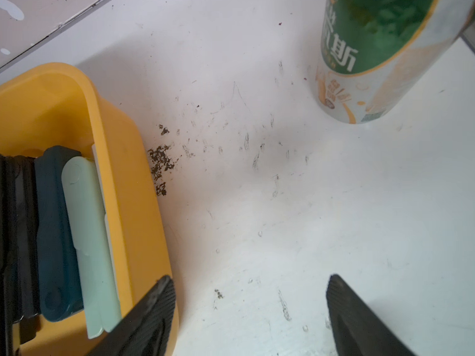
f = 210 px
Prompt: I'm aiming for the can @ [393, 24]: left or right from here? Use a full sentence.
Response: Compared with the jaws, the can @ [393, 24] is off to the right.

Prompt: Which way and how far, on each of its three axes, should the hand travel to reach the yellow storage box @ [49, 109]? Use a full sentence.
Response: Using the gripper's own axes, the move from the fingertips to the yellow storage box @ [49, 109] is 17.8 centimeters left, 4.7 centimeters up and 12.1 centimeters forward.

Prompt: With 5.5 centimeters more along my pointing direction, would I still be short of the can @ [393, 24]? True or false?
Response: False

